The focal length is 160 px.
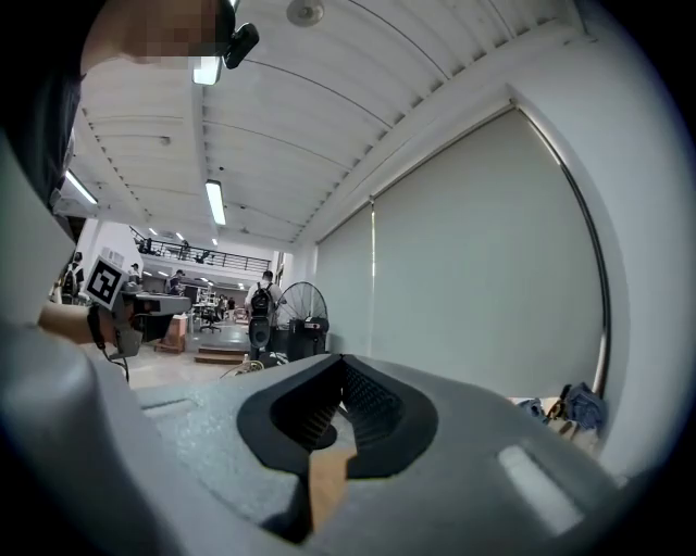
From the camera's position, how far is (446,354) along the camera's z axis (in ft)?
3.16

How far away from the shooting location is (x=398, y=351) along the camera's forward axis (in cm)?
130.2

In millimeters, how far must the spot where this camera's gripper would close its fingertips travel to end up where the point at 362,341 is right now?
1745

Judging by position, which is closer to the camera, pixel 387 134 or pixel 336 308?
pixel 387 134

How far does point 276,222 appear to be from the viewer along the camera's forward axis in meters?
2.97

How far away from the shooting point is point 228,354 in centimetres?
271.5

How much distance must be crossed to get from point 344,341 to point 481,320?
1552mm

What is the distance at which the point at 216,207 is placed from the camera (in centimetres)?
190.4

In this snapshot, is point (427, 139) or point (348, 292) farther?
point (348, 292)

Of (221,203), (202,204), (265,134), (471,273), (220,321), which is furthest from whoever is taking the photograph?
(220,321)

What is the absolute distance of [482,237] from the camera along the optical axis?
86.6cm

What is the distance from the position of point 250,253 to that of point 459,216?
4.80m

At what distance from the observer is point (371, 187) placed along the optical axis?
1743 millimetres

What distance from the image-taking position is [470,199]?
933 mm

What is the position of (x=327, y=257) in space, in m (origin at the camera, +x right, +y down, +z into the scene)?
(-0.311, -0.313, 2.705)

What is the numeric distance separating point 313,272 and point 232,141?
7.764ft

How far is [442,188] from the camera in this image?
1.12 metres

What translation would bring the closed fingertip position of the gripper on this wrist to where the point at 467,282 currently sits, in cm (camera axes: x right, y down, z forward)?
(78.9, -1.3, 82.4)

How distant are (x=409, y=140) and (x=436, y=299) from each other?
1.37 m

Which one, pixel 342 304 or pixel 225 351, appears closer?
pixel 342 304

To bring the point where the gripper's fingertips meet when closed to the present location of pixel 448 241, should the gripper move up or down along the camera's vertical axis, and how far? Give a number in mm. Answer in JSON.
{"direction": "up", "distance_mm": 308}

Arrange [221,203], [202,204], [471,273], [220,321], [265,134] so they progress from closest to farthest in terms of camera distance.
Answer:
[471,273] < [265,134] < [221,203] < [202,204] < [220,321]

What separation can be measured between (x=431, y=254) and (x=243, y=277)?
465.4 cm

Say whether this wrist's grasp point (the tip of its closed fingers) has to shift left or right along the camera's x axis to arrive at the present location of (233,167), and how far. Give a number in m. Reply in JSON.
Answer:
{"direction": "left", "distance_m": 1.436}

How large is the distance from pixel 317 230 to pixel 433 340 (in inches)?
94.43

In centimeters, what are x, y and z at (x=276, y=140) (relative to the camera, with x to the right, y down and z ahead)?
(-73.6, -143.9, 136.6)

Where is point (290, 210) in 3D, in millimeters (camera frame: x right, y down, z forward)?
(-952, -1142, 2624)
